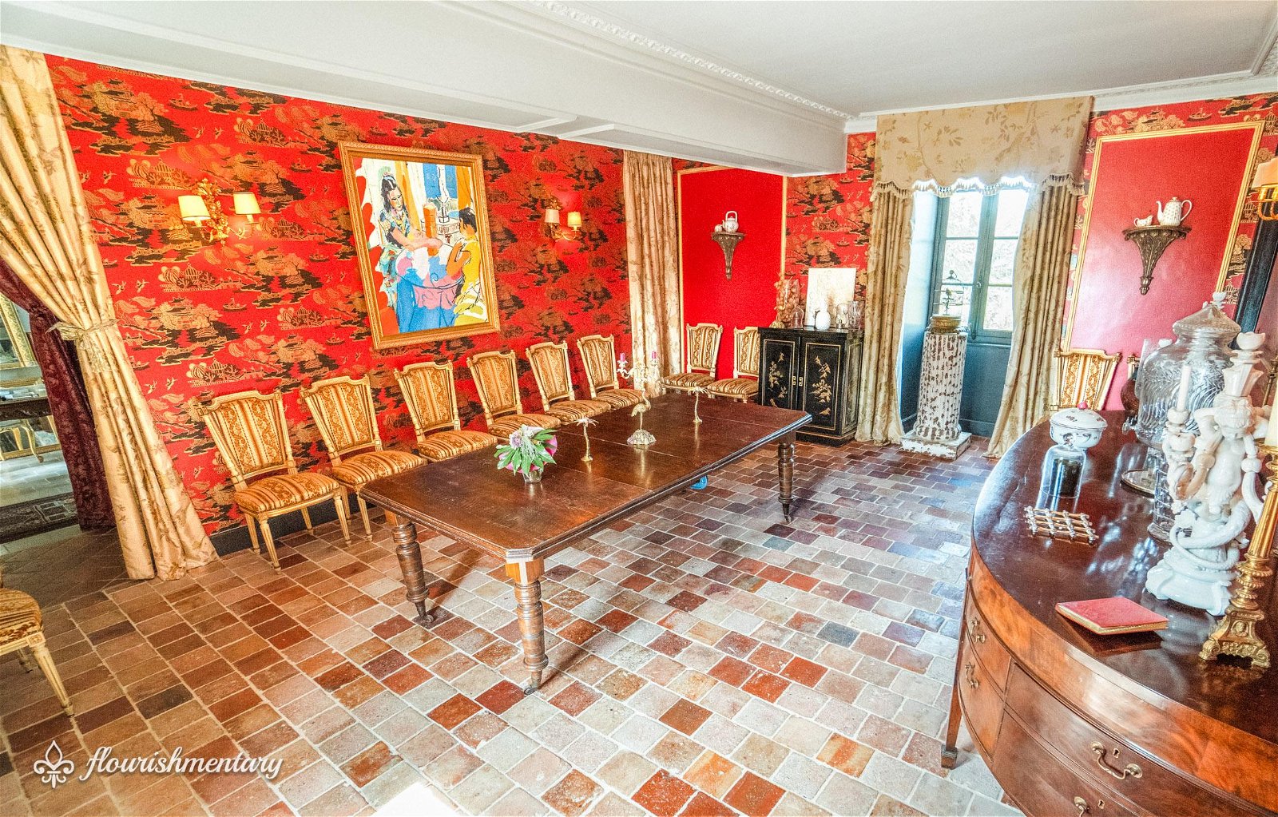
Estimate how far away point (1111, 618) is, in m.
1.45
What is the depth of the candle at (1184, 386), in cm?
158.0
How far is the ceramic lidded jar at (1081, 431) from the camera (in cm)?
221.5
